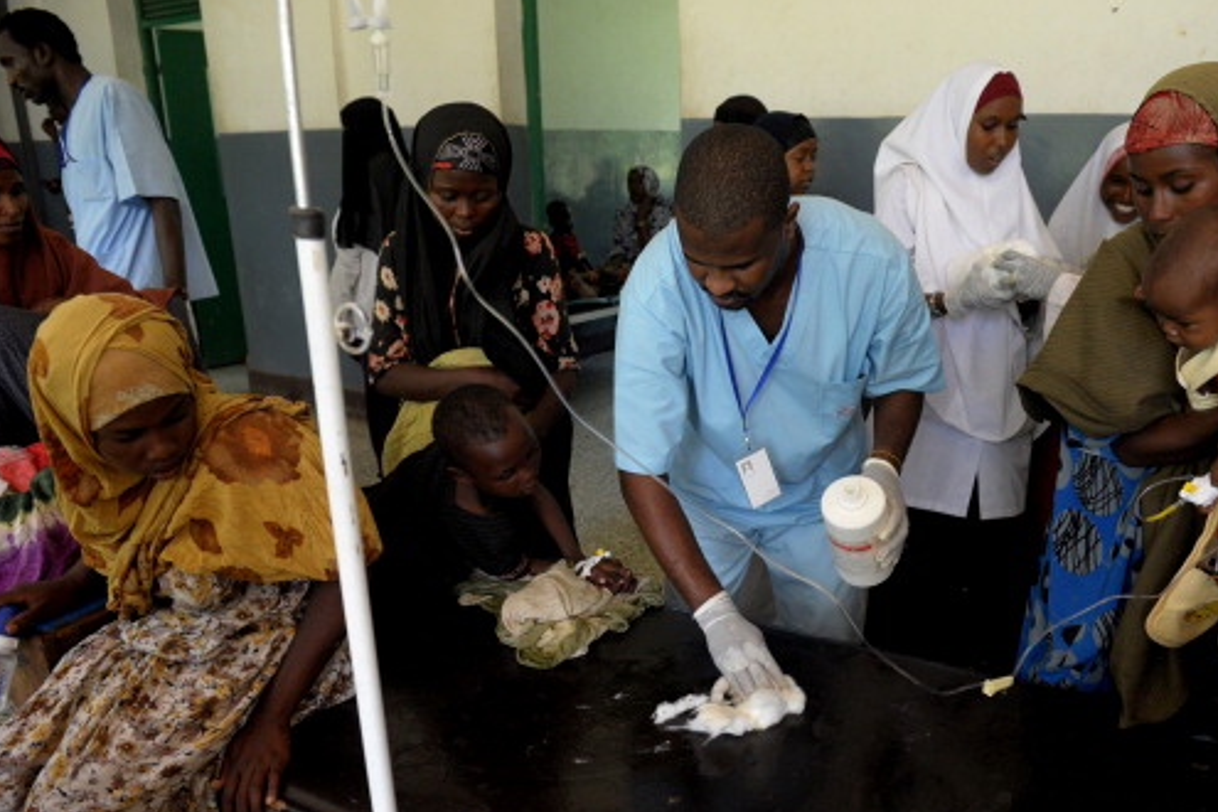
the white plastic bottle located at (x=855, y=527) longest visible dimension ... 0.15m
the man in blue scrubs located at (x=764, y=392) span across ... 0.48m
object width the white plastic bottle located at (x=855, y=527) ... 0.08m
